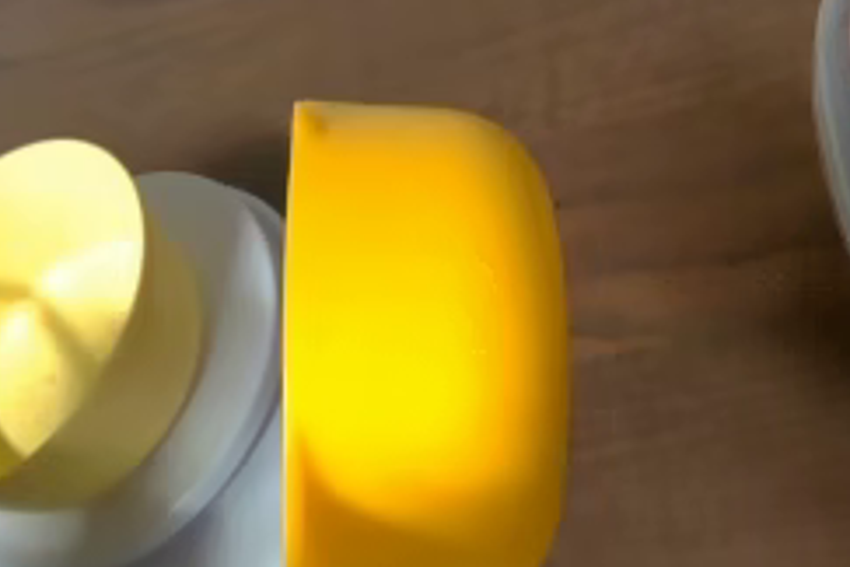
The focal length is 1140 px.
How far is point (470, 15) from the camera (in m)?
0.407
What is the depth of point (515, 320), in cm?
11.2
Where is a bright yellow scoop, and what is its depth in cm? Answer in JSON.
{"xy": [425, 418], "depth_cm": 10.8}
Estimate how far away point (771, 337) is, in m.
0.294
